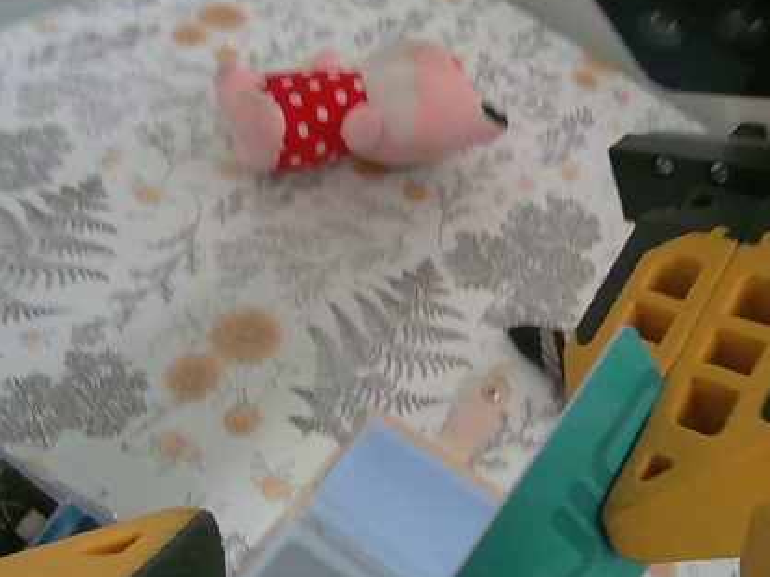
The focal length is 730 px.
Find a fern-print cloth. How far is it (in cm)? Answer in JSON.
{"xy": [169, 323], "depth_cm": 43.4}
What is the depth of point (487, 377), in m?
0.465
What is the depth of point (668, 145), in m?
0.185
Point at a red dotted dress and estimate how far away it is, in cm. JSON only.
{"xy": [314, 101], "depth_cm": 49.2}
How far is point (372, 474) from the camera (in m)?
0.395
